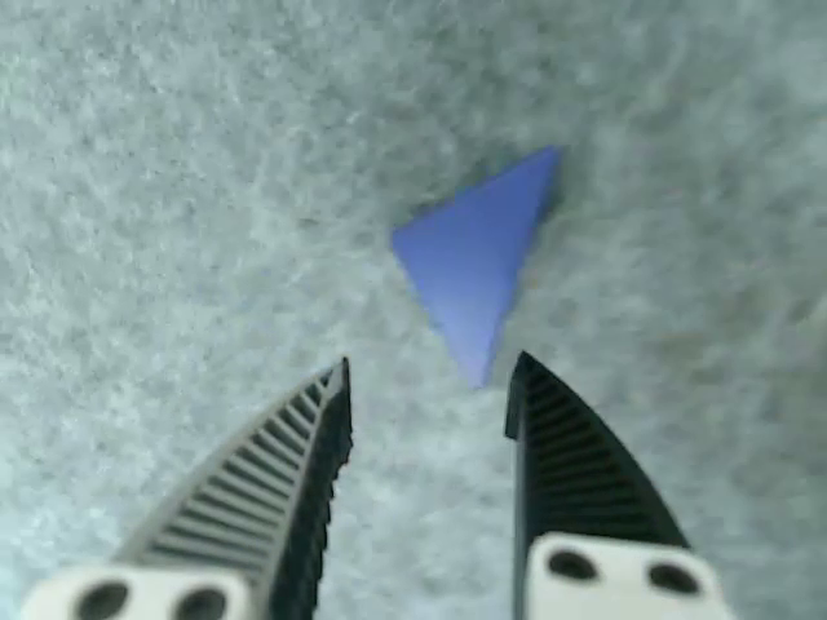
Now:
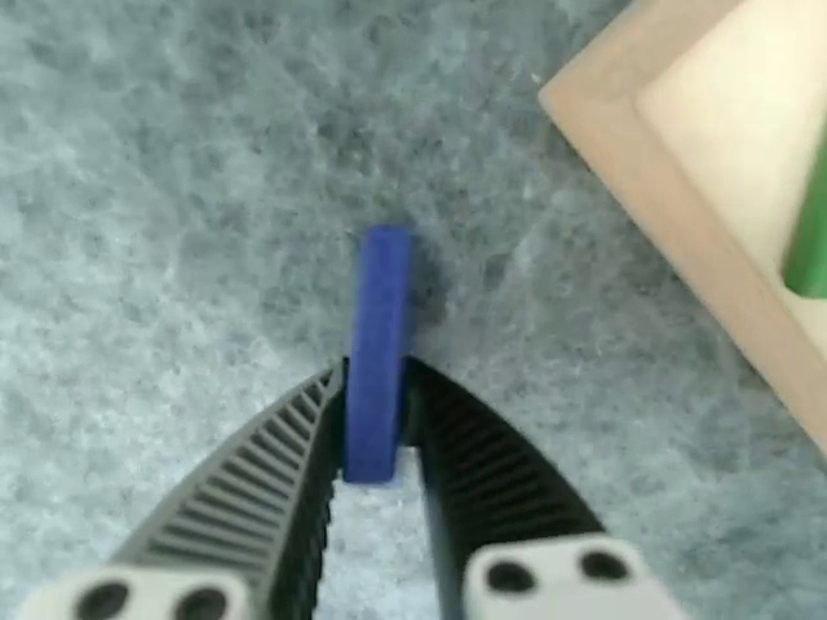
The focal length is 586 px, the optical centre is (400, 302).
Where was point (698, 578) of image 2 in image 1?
out of view
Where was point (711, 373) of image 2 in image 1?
out of view
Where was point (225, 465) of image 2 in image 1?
on the gripper
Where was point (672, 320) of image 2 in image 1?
out of view
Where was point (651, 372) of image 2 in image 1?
out of view
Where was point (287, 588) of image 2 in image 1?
on the gripper
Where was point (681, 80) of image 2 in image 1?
out of view
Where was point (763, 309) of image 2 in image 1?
out of view
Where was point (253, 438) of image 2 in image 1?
on the gripper
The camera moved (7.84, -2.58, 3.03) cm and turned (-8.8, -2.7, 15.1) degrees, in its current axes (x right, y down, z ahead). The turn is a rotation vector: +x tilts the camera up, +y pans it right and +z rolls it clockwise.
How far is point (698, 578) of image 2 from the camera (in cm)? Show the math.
In image 1: out of view, so can't triangulate
Estimated depth: about 15.9 cm
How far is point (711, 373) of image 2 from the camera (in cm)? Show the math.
In image 1: out of view, so can't triangulate
Estimated depth: about 12.6 cm
